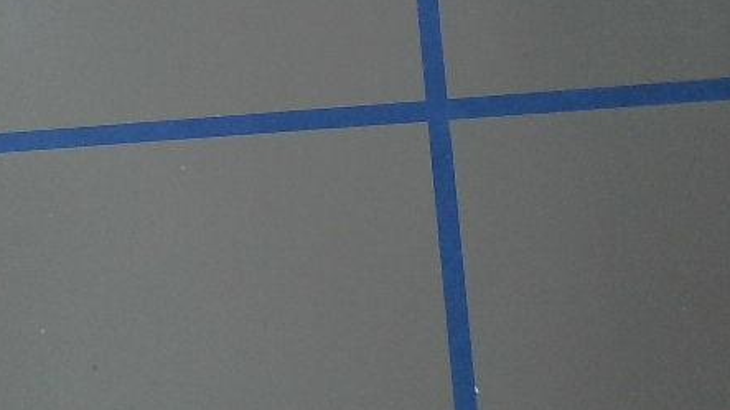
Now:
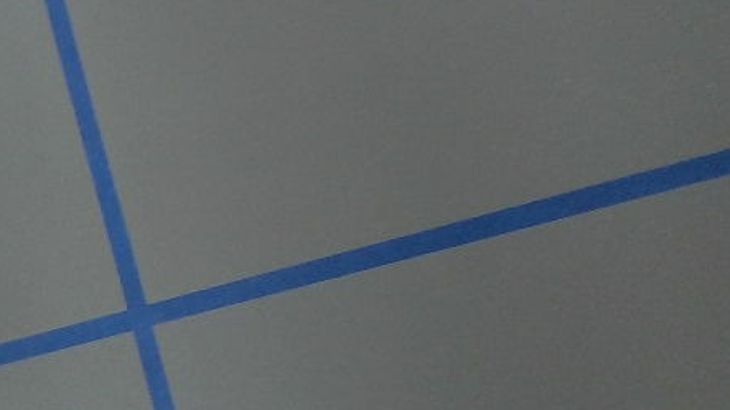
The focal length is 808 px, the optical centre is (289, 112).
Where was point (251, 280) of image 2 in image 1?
[551, 100]
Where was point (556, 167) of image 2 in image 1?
out of view
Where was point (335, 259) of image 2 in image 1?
[640, 95]
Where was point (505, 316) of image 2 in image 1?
out of view
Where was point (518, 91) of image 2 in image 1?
out of view
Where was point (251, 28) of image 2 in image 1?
out of view
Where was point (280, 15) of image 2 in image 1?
out of view
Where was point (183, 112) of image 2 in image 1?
out of view
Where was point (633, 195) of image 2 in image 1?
out of view
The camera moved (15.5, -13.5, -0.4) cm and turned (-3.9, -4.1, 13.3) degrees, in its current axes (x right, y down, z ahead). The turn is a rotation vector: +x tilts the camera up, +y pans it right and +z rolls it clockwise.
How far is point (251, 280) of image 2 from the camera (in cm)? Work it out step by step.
Match in image 1: (551, 100)
Lens distortion: small
With the camera's turn undone = (551, 100) rotated by (3.9, 4.1, -13.3) degrees = (601, -25)
Parallax in x = 601 - 251 = 350 px
Pixels from centre = 601 - 289 = 312 px
Depth = (focal length * move right - pixels from centre * move ahead) / parallax = (808 * 15.5 - 312 * (-0.4)) / 350 = (12524 - (-124.8)) / 350 = 12648.8 / 350 = 36.1 cm
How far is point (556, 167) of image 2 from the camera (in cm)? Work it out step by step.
Match in image 1: out of view, so can't triangulate
Depth ≈ 33.5 cm
